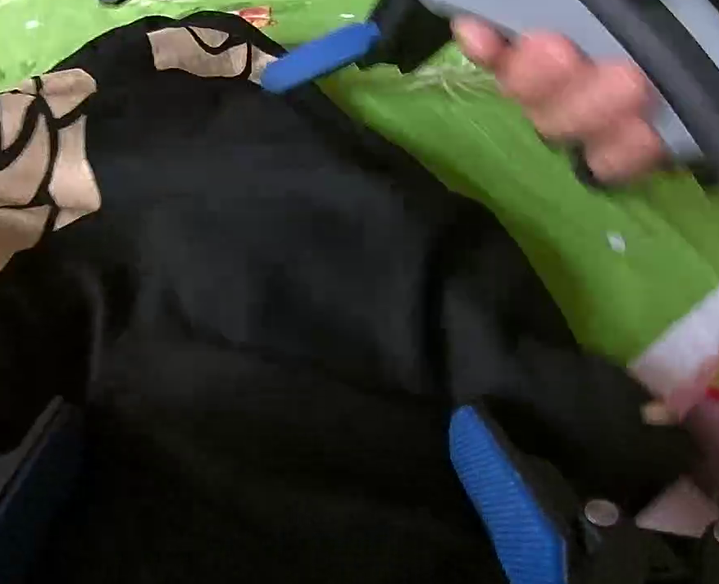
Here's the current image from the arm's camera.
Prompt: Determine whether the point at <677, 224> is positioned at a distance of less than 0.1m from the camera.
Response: no

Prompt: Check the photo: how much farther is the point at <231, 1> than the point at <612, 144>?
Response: 0.194m

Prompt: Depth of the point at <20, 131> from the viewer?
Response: 0.143m

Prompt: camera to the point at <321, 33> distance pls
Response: 0.289m

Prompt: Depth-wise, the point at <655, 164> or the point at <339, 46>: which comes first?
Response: the point at <655, 164>

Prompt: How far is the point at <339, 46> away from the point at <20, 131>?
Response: 0.128m

